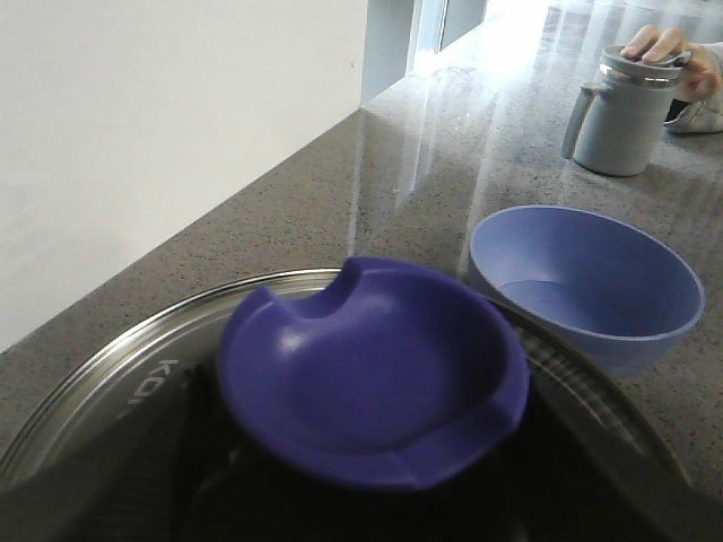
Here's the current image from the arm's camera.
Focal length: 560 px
Distance from the claw tips to the blue bowl at (382,381) is estimated at 8 mm.
